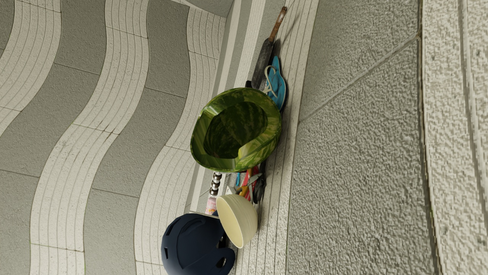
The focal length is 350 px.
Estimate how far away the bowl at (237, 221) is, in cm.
96.1
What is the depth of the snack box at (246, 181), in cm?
111.5
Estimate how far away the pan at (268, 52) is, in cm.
119.6
